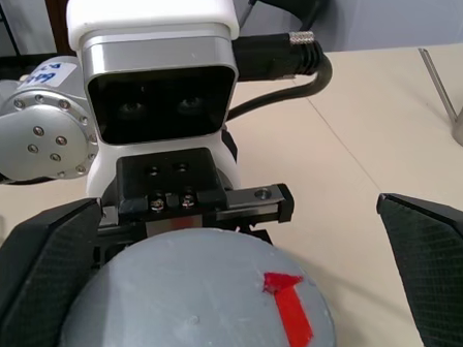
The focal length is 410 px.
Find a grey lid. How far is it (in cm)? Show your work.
Location: (174, 339)
Edge pixels: (64, 326), (333, 326)
Span in pixels = 333 - 64 = 269 px
Real span ~ 4.7 cm
Distance from the camera = focal length * real span / span in pixels = 410 * 4.7 / 269 = 7.2 cm
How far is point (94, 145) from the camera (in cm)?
22.1
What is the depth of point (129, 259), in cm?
8.3
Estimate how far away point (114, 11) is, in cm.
11.0
